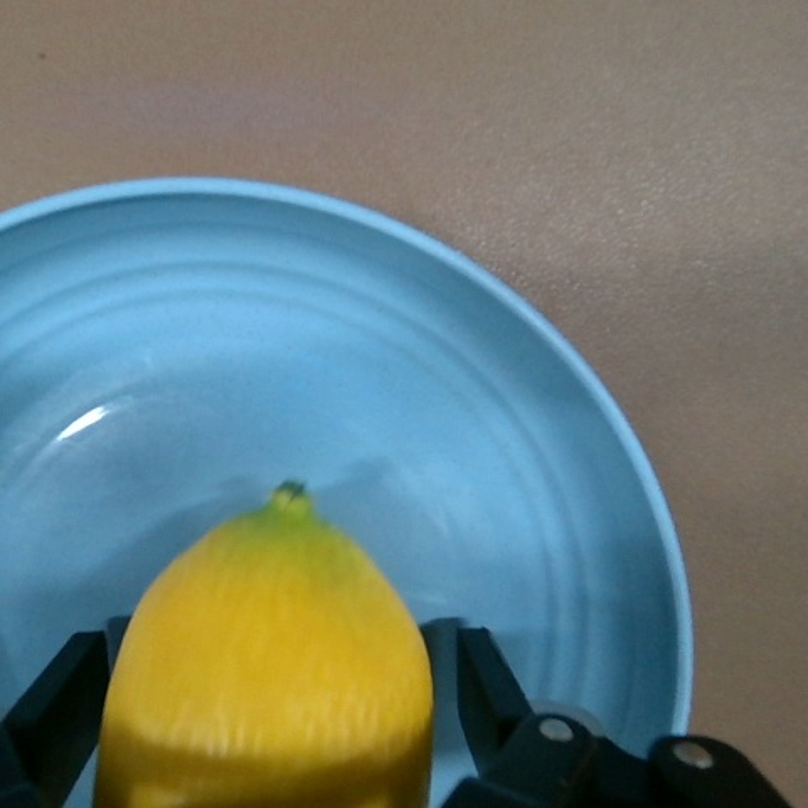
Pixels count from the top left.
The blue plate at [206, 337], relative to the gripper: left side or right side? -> The blue plate at [206, 337]? left.
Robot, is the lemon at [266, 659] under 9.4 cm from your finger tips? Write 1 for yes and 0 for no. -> 1
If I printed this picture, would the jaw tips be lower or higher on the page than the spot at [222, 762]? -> In the picture, the jaw tips appear higher than the spot at [222, 762].
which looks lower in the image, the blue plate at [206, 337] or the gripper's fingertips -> The gripper's fingertips are lower in the image.
